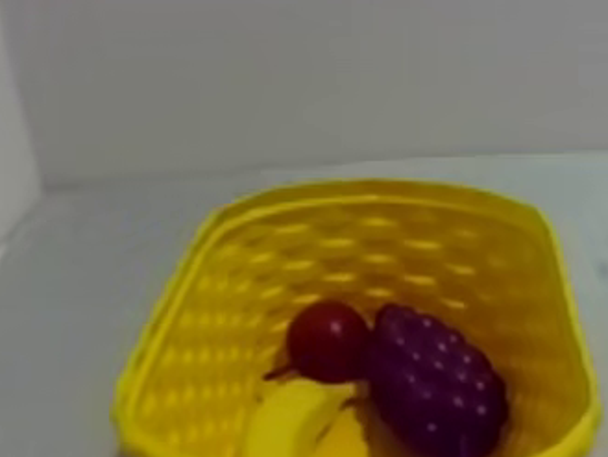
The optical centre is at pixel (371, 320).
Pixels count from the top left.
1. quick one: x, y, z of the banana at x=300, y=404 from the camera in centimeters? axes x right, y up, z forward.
-3.7, -4.4, 37.8
